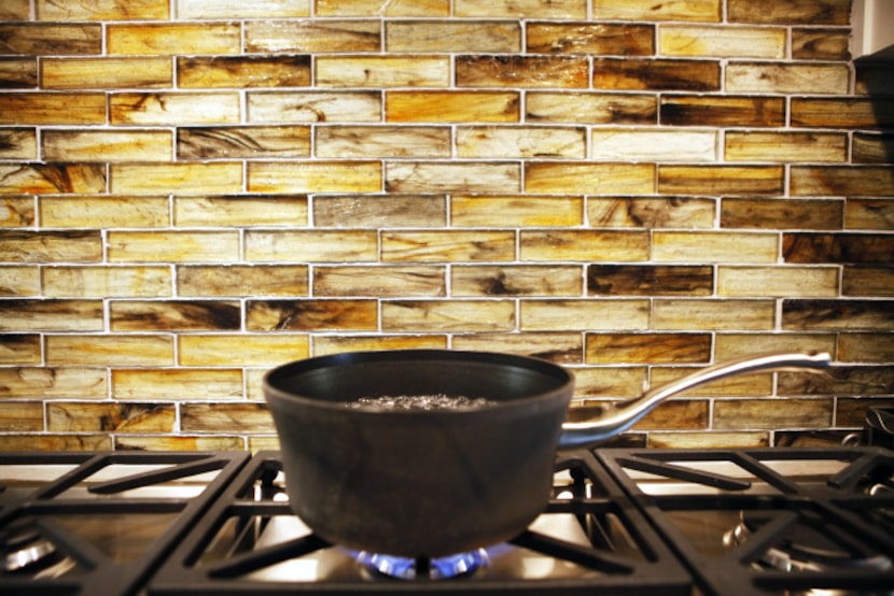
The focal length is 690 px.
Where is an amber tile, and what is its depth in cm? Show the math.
Pixel: (382, 141)
Opposite edges: (315, 141), (451, 142)
Apparent size = √((451 - 315)² + (142 - 141)²) = 136 px
True size ≈ 14.1 cm
Depth = focal length × true size / apparent size = 690 × 14.1 / 136 = 71.5 cm
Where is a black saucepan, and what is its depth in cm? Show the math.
Pixel: (439, 449)
Opposite edges: (284, 466), (827, 363)
Apparent size = √((827 - 284)² + (466 - 363)²) = 553 px
True size ≈ 35.3 cm
Depth = focal length × true size / apparent size = 690 × 35.3 / 553 = 44.0 cm
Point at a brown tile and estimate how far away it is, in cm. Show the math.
Pixel: (312, 36)
Opposite edges: (246, 37), (381, 36)
Apparent size = √((381 - 246)² + (37 - 36)²) = 135 px
True size ≈ 13.9 cm
Depth = focal length × true size / apparent size = 690 × 13.9 / 135 = 71.0 cm
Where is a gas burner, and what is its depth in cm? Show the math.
Pixel: (424, 566)
Opposite edges: (361, 566), (487, 564)
Apparent size = √((487 - 361)² + (566 - 564)²) = 126 px
True size ≈ 9.1 cm
Depth = focal length × true size / apparent size = 690 × 9.1 / 126 = 49.8 cm
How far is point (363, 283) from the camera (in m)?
0.724
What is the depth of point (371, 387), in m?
0.591
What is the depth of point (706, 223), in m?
0.731
